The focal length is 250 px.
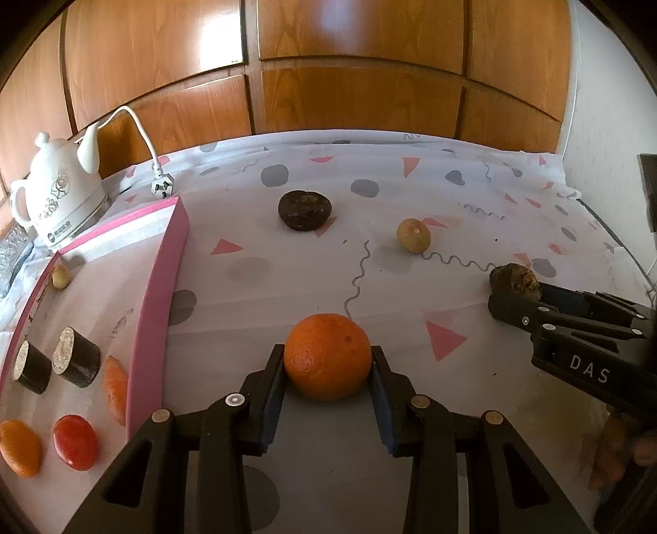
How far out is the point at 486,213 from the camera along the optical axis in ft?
0.771

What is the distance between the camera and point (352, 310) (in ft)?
0.473

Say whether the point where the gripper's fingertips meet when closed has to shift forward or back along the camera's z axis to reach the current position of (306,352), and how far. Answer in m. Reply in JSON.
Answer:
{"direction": "back", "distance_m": 0.037}

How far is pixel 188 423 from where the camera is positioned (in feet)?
0.213

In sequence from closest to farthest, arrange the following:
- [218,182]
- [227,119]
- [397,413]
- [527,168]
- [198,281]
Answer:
[397,413] → [198,281] → [218,182] → [227,119] → [527,168]

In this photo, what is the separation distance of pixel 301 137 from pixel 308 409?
379 mm

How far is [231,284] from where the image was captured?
15.8 cm

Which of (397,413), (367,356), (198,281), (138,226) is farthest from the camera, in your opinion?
(138,226)

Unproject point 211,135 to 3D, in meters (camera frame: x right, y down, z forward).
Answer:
(-0.192, -0.253, 0.338)

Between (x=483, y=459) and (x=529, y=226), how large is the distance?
11.49 inches

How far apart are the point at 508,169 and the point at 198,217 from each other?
42.4 centimetres

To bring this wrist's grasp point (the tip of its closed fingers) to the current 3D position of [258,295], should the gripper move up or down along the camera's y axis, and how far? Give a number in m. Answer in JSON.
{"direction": "up", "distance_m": 0.029}

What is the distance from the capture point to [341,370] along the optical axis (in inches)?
3.58

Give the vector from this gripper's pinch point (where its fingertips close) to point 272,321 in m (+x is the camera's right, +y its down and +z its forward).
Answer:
(-0.029, -0.015, 0.008)

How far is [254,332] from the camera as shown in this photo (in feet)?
0.435

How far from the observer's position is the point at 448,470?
43mm

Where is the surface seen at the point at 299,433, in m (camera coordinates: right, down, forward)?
(-0.011, 0.063, 0.096)

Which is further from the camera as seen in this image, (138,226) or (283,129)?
(283,129)

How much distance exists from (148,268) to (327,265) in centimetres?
14.3

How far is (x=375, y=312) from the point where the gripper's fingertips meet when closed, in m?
0.037

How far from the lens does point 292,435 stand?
95 mm

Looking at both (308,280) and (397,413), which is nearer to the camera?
(397,413)

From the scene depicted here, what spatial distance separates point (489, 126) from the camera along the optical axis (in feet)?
1.205

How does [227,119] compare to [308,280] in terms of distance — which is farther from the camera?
[227,119]

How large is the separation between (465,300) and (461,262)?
42 millimetres

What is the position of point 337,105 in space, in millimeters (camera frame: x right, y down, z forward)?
(20, -298, 339)

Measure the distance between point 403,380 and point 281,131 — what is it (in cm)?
41.5
